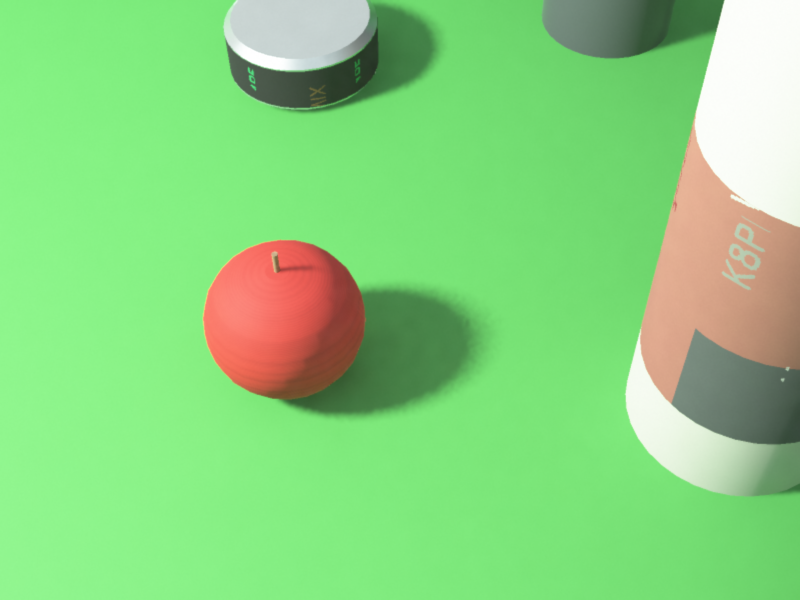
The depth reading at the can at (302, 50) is 57.2 centimetres.
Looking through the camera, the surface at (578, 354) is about 48.6 centimetres away.
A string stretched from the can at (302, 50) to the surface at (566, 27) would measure 15.6 centimetres.
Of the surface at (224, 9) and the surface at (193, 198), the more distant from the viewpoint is the surface at (224, 9).
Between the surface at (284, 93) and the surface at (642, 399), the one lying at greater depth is the surface at (284, 93).
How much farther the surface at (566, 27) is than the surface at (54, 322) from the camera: 11.4 centimetres.
